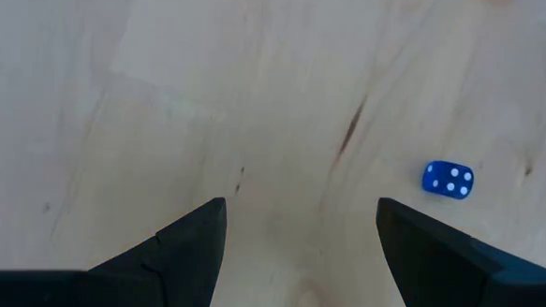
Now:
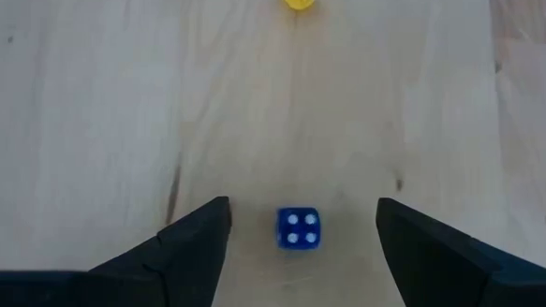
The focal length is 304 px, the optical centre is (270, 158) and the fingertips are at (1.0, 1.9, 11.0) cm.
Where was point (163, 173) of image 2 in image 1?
[349, 107]
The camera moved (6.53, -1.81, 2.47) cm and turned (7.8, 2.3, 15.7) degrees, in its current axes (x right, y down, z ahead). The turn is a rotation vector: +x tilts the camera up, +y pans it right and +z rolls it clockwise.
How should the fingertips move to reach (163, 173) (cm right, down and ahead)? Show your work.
Same point in image 1: (349, 107)
Lens distortion: small
With the camera's turn undone = (349, 107) rotated by (-7.8, -2.3, -15.7) degrees = (324, 131)
Parallax in x = 324 - 163 = 161 px
Pixels from centre = 324 - 270 = 54 px
Depth = (focal length * move right - pixels from centre * move ahead) / parallax = (304 * 6.53 - 54 * 2.47) / 161 = (1985.12 - 133.38) / 161 = 1851.74 / 161 = 11.5 cm
Right of the camera = (x - centre x) * depth / focal length = (163 - 270) * 11.5 / 304 = -4.0 cm
Down from the camera = (y - centre y) * depth / focal length = (173 - 158) * 11.5 / 304 = 0.6 cm
Offset = (right, down, depth) - fingertips = (-4.0, 0.6, 11.5) - (1.0, 1.9, 11.0) = (-5.0, -1.3, 0.5) cm
Between the fingers? no
